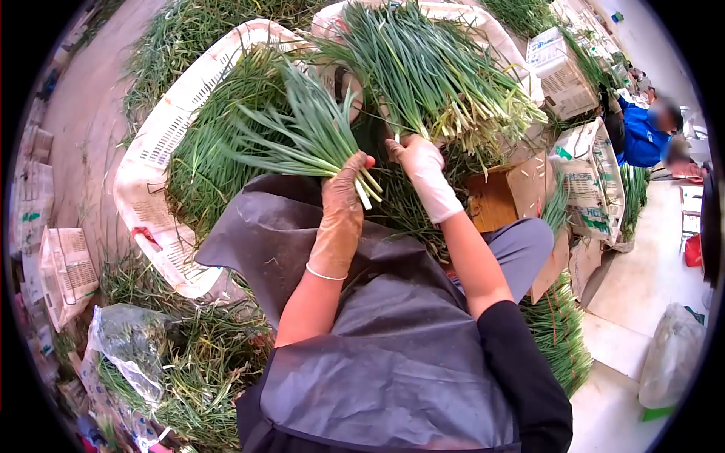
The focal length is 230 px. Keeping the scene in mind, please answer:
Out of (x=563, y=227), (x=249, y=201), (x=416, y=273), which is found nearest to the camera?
(x=249, y=201)

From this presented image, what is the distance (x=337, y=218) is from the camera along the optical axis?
32.3cm

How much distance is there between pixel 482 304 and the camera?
1.102 ft

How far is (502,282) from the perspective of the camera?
14.01 inches

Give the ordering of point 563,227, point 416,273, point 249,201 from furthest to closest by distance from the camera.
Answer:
point 563,227 > point 416,273 > point 249,201

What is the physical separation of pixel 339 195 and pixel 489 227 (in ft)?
2.449

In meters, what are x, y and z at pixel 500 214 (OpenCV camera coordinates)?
(0.499, -0.055, 0.755)

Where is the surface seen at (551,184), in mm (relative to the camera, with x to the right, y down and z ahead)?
(677, -165, 632)

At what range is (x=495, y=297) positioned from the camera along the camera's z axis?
33.1cm

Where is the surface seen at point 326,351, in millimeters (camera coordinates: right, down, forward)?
(-45, 141, 241)

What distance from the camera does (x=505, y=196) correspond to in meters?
0.689

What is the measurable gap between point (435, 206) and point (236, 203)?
313mm

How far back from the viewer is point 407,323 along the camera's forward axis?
1.033 feet

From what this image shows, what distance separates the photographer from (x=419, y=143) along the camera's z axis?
0.391m

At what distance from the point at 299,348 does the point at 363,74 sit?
522 millimetres

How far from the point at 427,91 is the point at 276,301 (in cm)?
50.9

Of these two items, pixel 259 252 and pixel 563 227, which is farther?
pixel 563 227

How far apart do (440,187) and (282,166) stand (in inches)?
10.37

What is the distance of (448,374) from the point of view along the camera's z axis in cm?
19.6

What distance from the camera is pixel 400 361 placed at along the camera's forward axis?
221 mm

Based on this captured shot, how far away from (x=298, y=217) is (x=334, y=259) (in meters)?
0.092

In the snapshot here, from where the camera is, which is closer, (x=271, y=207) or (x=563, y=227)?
(x=271, y=207)

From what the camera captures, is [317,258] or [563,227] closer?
[317,258]
